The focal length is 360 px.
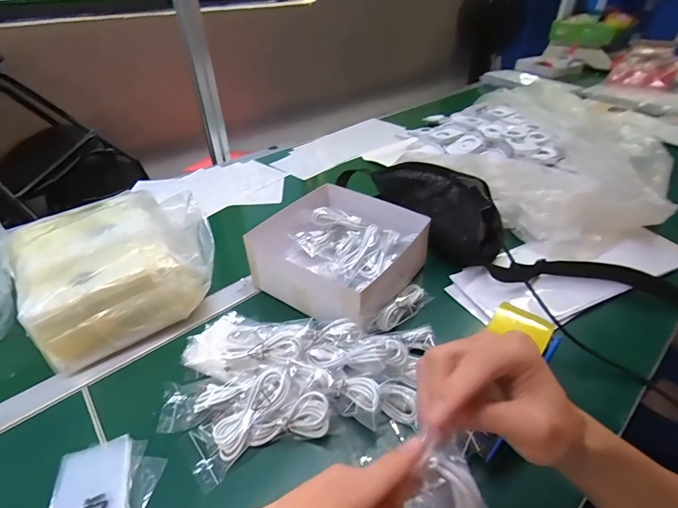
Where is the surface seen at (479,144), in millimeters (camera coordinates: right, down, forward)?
(316, -247, 821)

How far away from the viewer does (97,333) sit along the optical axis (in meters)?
0.44

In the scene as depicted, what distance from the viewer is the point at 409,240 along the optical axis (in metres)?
0.55

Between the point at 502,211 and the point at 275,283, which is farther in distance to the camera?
the point at 502,211

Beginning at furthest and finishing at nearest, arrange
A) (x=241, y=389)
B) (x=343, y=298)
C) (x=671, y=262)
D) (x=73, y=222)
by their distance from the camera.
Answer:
(x=671, y=262) > (x=73, y=222) > (x=343, y=298) > (x=241, y=389)

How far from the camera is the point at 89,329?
43.6 cm

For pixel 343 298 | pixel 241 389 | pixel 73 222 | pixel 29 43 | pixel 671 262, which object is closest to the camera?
pixel 241 389

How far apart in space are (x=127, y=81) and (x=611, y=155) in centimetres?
137.0

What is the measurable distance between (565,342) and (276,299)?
0.39 metres

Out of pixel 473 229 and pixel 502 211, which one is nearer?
pixel 473 229

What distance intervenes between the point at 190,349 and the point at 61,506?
0.18 meters

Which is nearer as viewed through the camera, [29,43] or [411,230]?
[411,230]

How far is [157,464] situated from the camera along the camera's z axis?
36.8cm

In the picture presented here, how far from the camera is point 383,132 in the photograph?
1.11 m

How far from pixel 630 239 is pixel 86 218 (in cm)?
86.4

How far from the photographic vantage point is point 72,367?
1.455 feet

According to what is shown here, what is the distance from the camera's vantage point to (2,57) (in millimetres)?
1070

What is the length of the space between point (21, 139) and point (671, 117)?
2.13 meters

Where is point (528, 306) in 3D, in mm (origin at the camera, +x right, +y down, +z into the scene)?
(264, 73, 509)

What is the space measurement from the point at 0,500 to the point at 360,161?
869mm

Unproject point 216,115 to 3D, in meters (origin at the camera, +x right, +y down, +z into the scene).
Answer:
(-0.301, -0.339, 0.890)

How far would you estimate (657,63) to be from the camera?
4.116 feet

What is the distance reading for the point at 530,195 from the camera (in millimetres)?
651
